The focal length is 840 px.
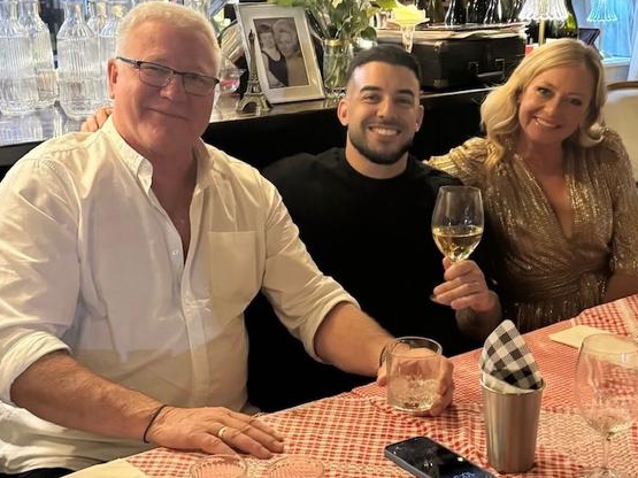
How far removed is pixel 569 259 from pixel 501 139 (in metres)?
0.40

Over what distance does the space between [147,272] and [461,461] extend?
755 millimetres

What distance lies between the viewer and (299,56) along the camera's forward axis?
270 centimetres

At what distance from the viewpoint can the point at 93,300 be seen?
1.64 metres

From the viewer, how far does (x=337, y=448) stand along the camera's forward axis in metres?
1.28

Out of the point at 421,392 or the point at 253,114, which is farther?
the point at 253,114

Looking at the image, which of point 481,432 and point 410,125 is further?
point 410,125

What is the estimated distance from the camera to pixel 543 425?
135cm

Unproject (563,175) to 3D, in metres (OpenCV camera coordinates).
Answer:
(0.72, -0.19, 2.45)

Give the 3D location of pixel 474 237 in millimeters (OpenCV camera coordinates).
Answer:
(299, -3, 1614)

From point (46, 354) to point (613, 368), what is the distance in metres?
0.95

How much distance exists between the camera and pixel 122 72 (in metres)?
1.74

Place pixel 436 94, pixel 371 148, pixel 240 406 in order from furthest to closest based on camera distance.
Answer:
pixel 436 94
pixel 371 148
pixel 240 406

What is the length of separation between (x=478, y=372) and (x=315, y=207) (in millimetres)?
856

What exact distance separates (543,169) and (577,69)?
30 centimetres

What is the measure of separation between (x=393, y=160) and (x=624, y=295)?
796 mm

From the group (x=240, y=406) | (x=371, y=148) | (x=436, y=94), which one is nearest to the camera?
(x=240, y=406)

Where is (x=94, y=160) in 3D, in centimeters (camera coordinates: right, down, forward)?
(-45, -16, 169)

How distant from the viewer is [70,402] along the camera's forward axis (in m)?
1.47

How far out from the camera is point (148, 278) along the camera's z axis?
168 centimetres

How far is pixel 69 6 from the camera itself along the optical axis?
2.39m

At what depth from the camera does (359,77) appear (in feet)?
7.56

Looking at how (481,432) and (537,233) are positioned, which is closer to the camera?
(481,432)
